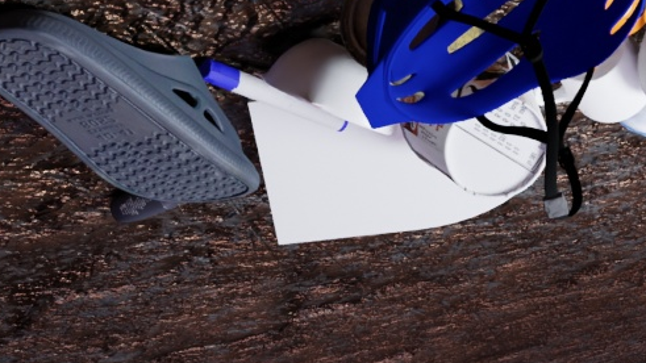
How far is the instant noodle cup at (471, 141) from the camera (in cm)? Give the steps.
Endpoints: (401, 132), (544, 132)
Physical size: about 12.0 cm
Size in the image = 544 - 401 = 143 px
Focal length: about 1210 px
Depth = focal length * physical size / size in the image = 1210 * 12.0 / 143 = 101.5 cm
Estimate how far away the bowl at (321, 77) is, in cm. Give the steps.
Endpoints: (263, 75), (369, 126)
Physical size: about 9.6 cm
Size in the image = sqrt((369 - 263)^2 + (126 - 75)^2) = 118 px
Depth = focal length * physical size / size in the image = 1210 * 9.6 / 118 = 98.4 cm
